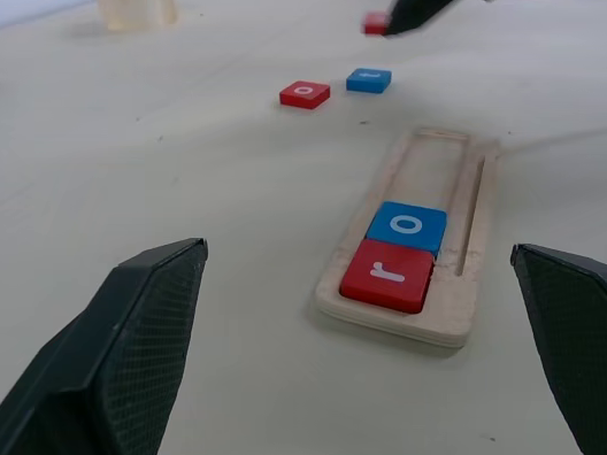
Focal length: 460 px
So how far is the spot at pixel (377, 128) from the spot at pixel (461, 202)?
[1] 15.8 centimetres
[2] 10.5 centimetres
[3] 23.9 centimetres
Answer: 2
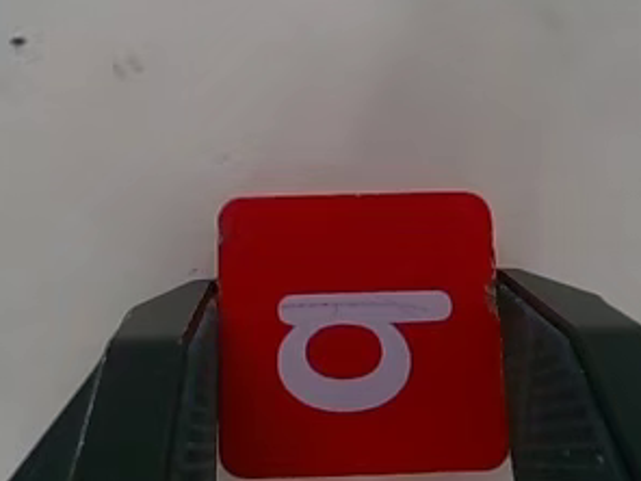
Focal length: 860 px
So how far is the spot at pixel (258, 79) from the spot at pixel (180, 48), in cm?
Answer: 1.1 centimetres
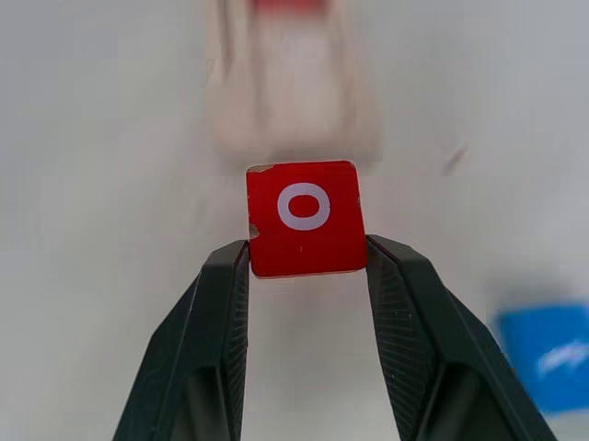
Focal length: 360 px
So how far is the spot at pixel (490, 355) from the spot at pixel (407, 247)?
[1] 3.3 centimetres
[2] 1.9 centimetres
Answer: 1
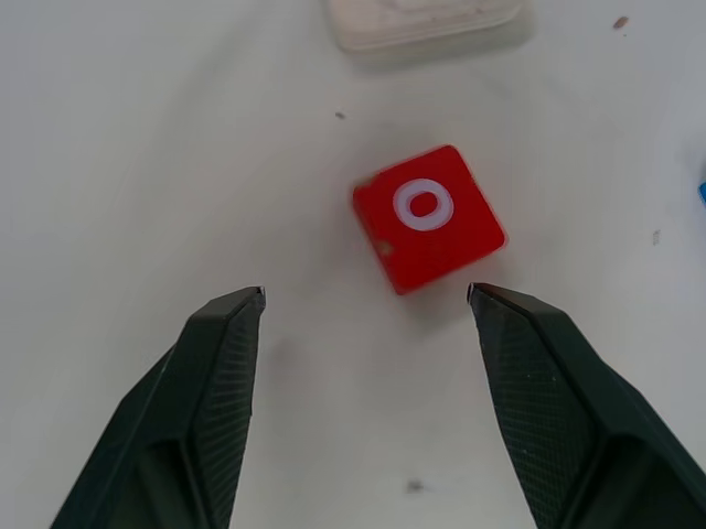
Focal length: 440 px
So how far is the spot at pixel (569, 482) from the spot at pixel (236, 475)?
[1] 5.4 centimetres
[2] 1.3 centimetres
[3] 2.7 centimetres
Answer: 1
